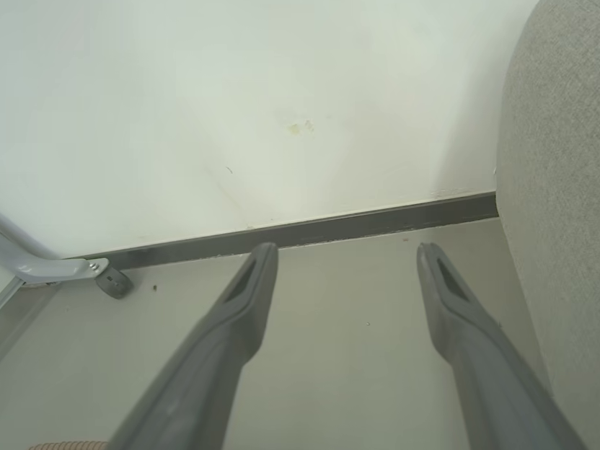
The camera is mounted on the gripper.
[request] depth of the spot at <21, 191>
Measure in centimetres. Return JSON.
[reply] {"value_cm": 65.8}
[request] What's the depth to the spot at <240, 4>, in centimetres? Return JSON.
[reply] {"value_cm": 37.6}
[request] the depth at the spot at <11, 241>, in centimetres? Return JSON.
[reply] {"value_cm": 74.2}
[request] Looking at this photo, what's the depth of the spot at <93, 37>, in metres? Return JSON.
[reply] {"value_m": 0.439}
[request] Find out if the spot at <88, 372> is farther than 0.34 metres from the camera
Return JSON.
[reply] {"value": true}
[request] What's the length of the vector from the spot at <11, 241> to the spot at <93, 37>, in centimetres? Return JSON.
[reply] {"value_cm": 49.7}
